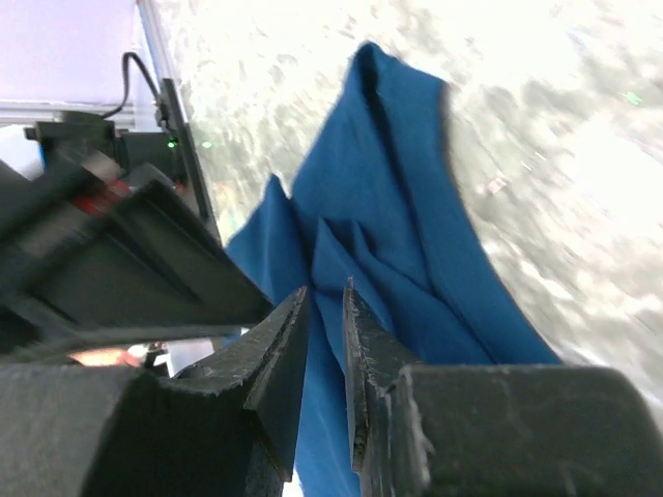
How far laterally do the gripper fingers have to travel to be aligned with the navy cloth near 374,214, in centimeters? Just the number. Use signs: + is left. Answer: -2.1
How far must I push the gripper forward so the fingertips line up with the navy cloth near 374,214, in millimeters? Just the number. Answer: 51
